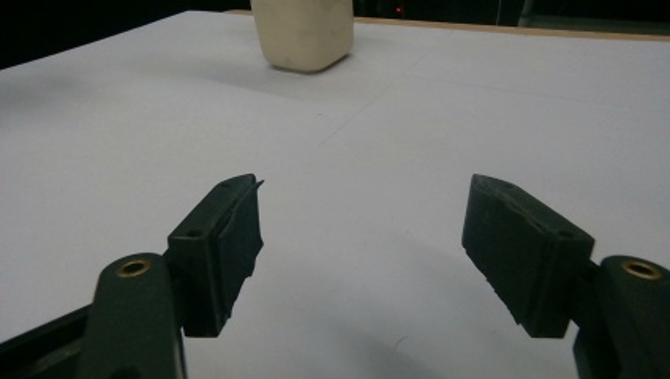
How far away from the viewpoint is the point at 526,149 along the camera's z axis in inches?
8.43

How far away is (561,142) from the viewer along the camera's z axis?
0.215m

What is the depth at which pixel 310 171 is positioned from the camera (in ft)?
0.714

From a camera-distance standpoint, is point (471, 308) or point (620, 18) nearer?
point (471, 308)

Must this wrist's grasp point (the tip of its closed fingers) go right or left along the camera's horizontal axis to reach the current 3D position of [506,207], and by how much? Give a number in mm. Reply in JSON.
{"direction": "right", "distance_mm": 32}

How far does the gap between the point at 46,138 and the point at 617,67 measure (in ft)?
1.599

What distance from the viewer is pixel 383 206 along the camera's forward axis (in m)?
0.187

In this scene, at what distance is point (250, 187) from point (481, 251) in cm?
6.4

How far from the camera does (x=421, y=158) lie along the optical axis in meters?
0.217

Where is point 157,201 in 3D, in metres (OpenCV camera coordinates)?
(-0.108, 0.007, 0.209)

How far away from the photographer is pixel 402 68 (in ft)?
1.091

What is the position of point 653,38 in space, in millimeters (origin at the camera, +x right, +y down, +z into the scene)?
(340, -161, 365)

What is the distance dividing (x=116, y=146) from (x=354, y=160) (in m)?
0.191

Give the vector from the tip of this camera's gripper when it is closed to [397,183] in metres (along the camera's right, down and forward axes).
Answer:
(0.028, -0.010, 0.088)

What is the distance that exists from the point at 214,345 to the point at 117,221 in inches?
4.28

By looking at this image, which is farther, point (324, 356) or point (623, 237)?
point (623, 237)

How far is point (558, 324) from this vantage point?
7.3cm

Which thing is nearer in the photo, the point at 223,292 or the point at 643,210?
the point at 223,292

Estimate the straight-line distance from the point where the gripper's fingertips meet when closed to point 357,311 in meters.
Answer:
0.053

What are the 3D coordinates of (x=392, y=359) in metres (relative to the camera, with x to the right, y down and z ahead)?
(0.021, 0.063, 0.126)

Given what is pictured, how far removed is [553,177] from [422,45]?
24.5 cm

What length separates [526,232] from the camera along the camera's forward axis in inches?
2.93

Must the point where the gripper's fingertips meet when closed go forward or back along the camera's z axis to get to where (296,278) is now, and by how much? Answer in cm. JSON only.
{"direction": "forward", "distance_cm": 4.4}

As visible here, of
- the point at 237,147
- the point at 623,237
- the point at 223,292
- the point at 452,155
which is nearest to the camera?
the point at 223,292

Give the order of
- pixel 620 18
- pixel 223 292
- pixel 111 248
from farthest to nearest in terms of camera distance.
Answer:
pixel 620 18, pixel 111 248, pixel 223 292

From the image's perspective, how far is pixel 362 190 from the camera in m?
0.199

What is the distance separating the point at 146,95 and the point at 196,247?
1.099 feet
